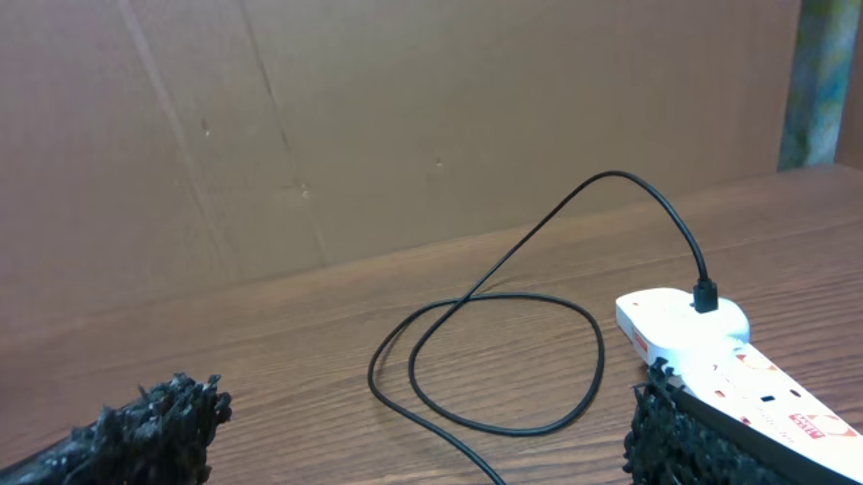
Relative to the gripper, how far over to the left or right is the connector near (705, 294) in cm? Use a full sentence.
Centering the tool tip on the connector near (705, 294) calls for a sideways translation of 18.6 centimeters to the right.
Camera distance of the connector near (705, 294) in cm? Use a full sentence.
The camera sees the connector near (705, 294) at a depth of 29.3 centimeters.
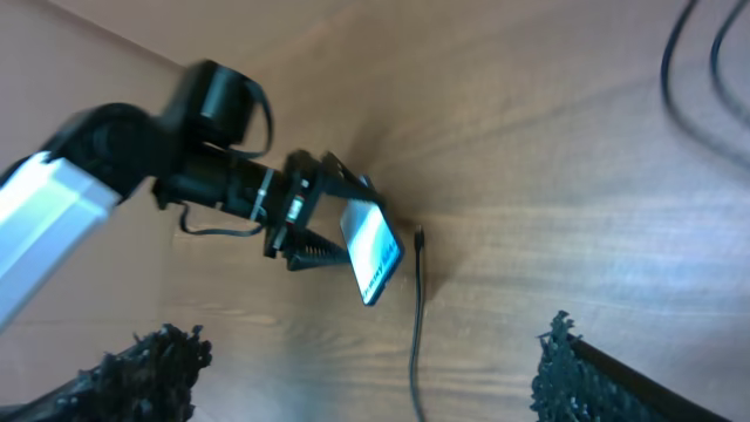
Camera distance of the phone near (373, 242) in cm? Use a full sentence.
The camera sees the phone near (373, 242) at a depth of 39.4 centimeters.
